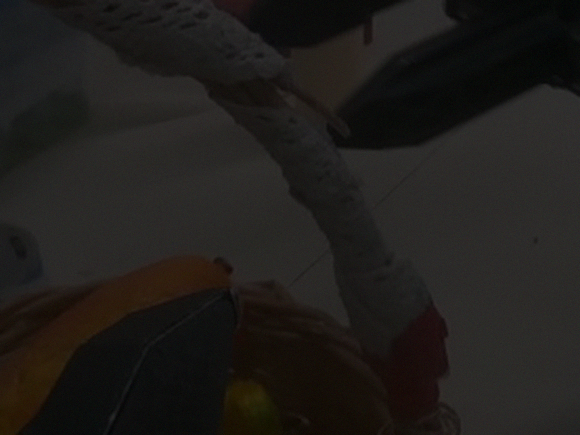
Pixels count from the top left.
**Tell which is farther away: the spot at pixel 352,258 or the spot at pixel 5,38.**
The spot at pixel 5,38.

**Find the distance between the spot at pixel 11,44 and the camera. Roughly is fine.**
About 55 centimetres.

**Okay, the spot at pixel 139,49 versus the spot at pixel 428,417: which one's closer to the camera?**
The spot at pixel 139,49.

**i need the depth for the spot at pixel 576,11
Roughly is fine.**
About 23 centimetres.

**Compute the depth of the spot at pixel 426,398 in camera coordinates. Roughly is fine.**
About 21 centimetres.

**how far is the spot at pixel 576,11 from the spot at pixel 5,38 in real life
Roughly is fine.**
About 41 centimetres.

